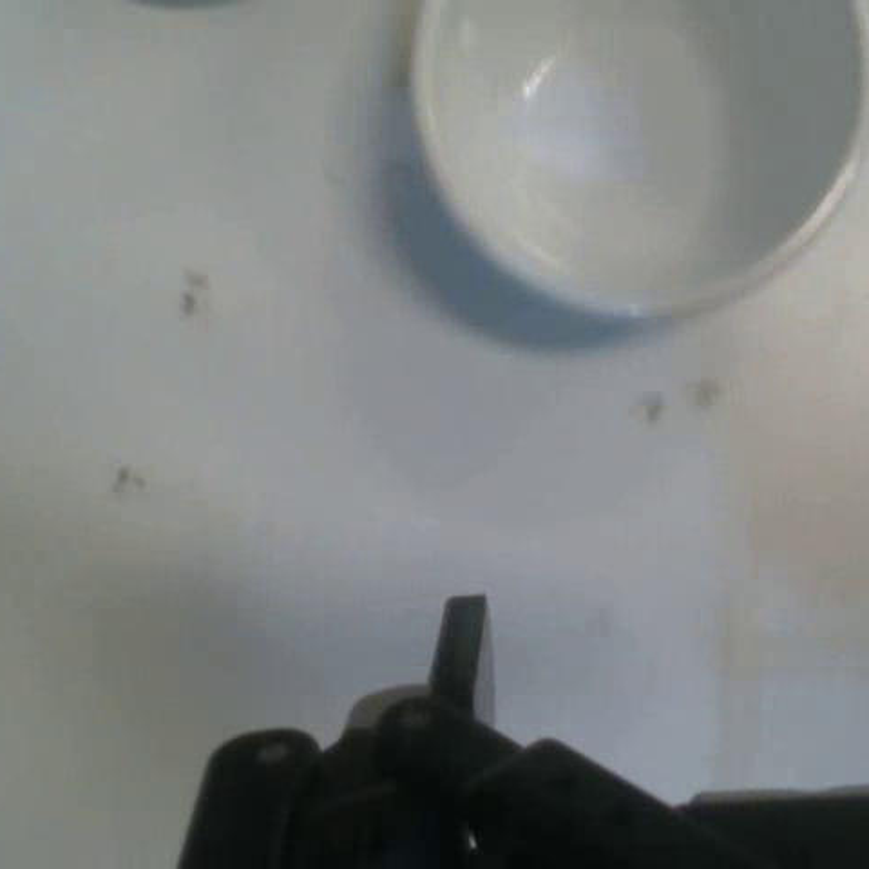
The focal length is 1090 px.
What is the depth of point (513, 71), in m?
0.390
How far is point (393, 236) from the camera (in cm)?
41.5
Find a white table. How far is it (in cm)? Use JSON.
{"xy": [221, 455], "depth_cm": 41.4}
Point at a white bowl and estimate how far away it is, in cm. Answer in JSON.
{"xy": [636, 147], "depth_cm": 40.6}
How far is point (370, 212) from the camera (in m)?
0.415
